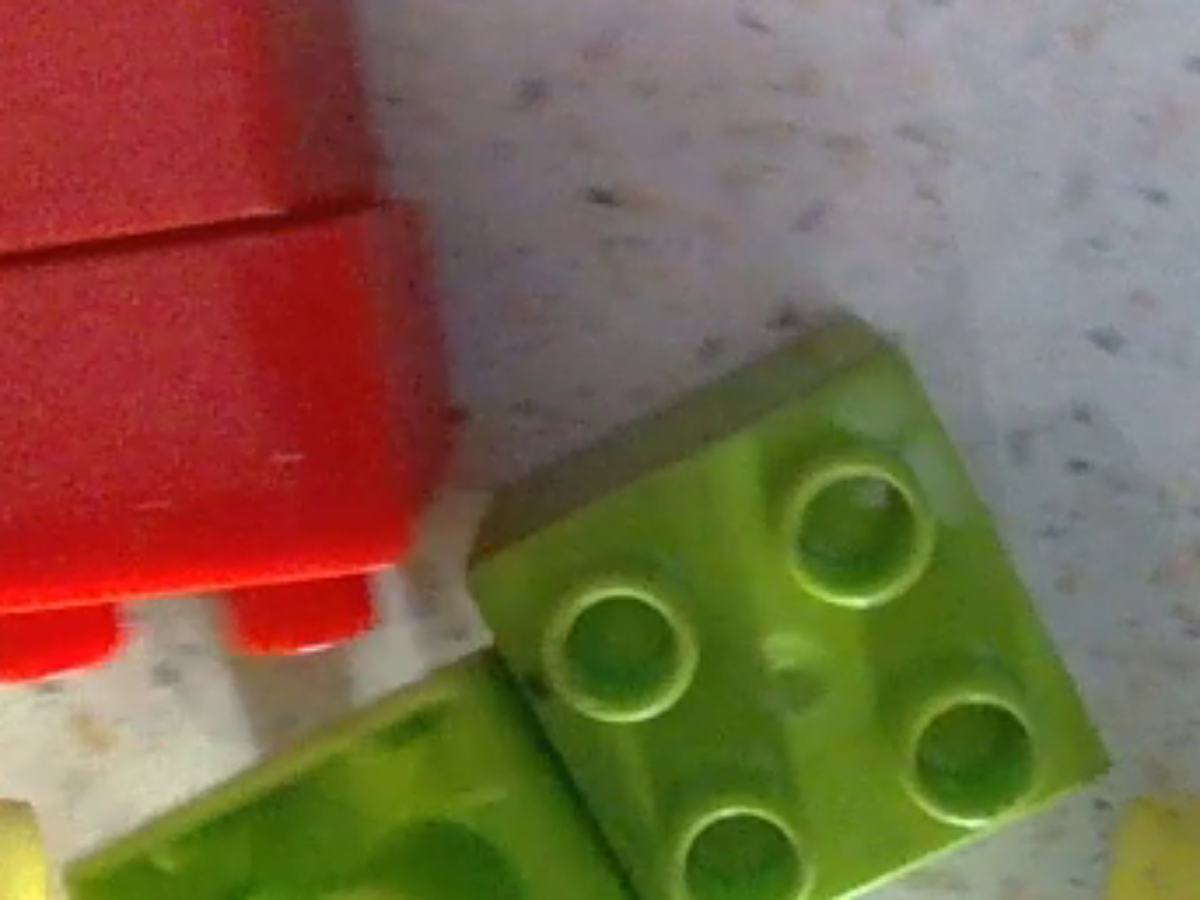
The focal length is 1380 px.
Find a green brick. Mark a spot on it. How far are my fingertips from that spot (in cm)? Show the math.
Where the fingertips would meet: pixel (575, 869), depth: about 9.3 cm
Green brick: pixel (753, 607), depth: about 8.4 cm
Ahead = object depth - fingertip depth = 8.4 - 9.3 = -0.9 cm
Right of the fingertips: about 1.1 cm
Down from the fingertips: about -1.9 cm
Straight-line distance = sqrt(ahead^2 + right^2 + down^2) = sqrt((-0.9)^2 + 1.1^2 + (-1.9)^2) = 2.4 cm
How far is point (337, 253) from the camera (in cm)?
7.4
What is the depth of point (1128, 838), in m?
0.087
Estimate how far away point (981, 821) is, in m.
0.083
